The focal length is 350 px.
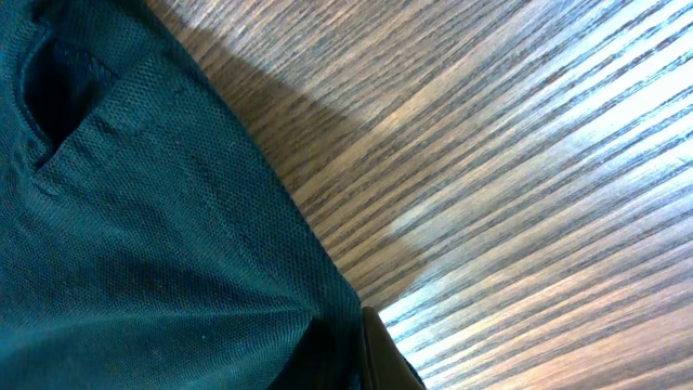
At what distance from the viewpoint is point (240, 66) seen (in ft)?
0.286

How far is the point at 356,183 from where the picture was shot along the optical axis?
3.89 inches

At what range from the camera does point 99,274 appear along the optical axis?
0.114m

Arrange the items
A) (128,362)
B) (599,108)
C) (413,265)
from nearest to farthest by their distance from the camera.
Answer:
(599,108) → (413,265) → (128,362)

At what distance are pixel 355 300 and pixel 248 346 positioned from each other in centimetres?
4.8

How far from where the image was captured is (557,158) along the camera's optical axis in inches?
3.55

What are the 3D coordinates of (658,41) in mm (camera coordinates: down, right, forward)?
(-33, 69, 76)

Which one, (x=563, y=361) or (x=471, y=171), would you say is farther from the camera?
(x=563, y=361)

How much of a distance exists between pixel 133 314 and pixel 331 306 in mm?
77

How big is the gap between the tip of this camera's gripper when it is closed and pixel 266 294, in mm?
26

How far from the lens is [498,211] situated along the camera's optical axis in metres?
0.099

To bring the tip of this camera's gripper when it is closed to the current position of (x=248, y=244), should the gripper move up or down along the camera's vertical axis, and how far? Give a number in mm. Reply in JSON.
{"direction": "up", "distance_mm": 21}

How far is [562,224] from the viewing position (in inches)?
3.88

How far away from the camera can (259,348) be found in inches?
4.52

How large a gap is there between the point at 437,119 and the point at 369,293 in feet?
0.199

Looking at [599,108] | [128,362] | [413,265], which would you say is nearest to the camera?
[599,108]

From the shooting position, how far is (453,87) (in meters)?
0.085

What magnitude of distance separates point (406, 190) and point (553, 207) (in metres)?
0.041

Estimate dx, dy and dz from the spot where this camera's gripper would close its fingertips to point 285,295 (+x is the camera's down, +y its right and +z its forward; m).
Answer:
(-0.005, -0.017, 0.008)

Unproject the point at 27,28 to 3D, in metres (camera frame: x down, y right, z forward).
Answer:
(-0.041, -0.078, 0.086)

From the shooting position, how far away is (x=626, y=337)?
11.5cm

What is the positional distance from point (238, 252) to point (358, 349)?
4.8cm

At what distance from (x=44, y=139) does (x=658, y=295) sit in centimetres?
18.5

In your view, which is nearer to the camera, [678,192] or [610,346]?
[678,192]

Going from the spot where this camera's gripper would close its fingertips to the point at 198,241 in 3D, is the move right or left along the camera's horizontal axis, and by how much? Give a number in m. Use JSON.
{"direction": "left", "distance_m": 0.042}

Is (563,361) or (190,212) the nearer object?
(190,212)

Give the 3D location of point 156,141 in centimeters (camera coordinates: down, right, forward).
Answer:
(-1.4, -4.9, 9.3)
